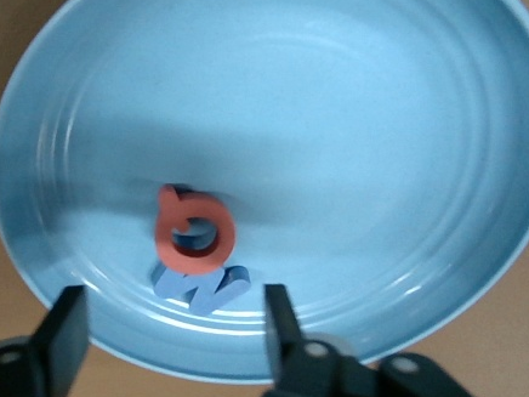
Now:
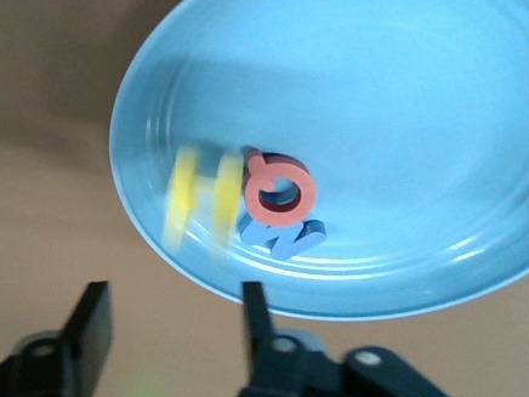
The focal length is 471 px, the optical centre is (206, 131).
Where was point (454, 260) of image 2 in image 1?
[390, 302]
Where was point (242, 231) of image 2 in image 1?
[155, 282]
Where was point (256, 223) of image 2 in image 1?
[171, 273]
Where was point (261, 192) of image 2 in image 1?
[175, 235]
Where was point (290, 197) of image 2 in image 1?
[208, 239]
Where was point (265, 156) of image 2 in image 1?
[178, 191]
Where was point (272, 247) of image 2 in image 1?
[190, 300]
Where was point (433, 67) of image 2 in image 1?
[354, 87]
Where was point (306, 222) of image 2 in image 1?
[227, 269]
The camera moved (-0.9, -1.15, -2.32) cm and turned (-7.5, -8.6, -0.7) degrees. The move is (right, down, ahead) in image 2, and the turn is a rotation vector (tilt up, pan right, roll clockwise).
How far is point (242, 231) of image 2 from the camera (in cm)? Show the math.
In image 1: (155, 282)
Lens distortion: small
Without the rotation = (155, 282) rotated by (7.5, 8.6, 0.7) degrees = (225, 216)
Disparity in x = 225 - 242 = -17 px
Pixels from centre = 225 - 206 = 19 px
Depth = (focal length * move right - pixels from centre * move ahead) / disparity = (471 * (-0.9) - 19 * (-2.32)) / (-17) = (-423.9 - (-44.08)) / (-17) = -379.82 / (-17) = 22.3 cm
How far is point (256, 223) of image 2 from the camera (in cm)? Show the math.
In image 1: (171, 273)
Lens distortion: small
Without the rotation = (171, 273) rotated by (7.5, 8.6, 0.7) degrees = (241, 208)
Disparity in x = 241 - 256 = -15 px
Pixels from centre = 241 - 206 = 35 px
Depth = (focal length * move right - pixels from centre * move ahead) / disparity = (471 * (-0.9) - 35 * (-2.32)) / (-15) = (-423.9 - (-81.2)) / (-15) = -342.7 / (-15) = 22.8 cm
